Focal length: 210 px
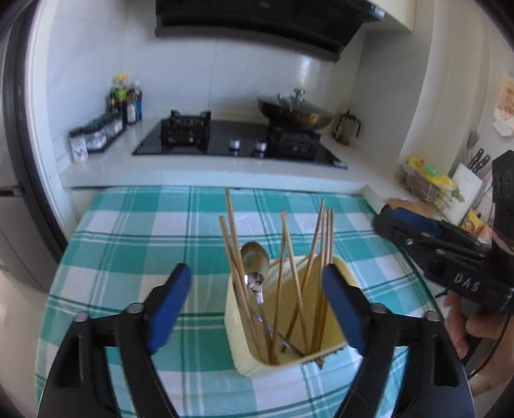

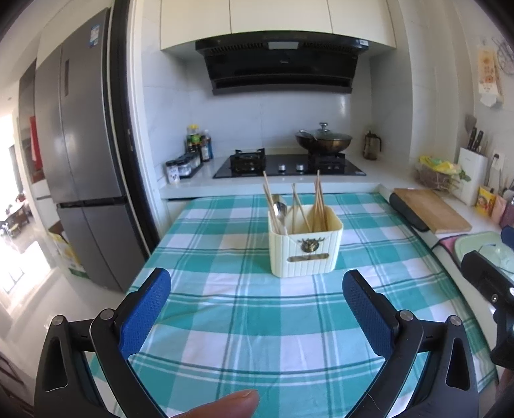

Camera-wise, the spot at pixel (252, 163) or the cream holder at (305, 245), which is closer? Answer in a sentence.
The cream holder at (305, 245) is in front.
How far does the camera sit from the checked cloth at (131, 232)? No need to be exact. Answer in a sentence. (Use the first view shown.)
I'd say 392 millimeters.
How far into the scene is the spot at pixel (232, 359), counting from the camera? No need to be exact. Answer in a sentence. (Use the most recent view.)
The spot at pixel (232, 359) sits about 292 millimeters away.
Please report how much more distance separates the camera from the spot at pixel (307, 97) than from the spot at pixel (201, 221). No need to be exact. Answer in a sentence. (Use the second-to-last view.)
Depth difference is 530 millimeters.
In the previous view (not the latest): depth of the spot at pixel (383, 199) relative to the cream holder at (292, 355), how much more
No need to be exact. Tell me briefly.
About 337 millimeters.
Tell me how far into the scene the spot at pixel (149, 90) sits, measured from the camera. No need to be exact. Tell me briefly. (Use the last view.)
Approximately 739 millimeters.
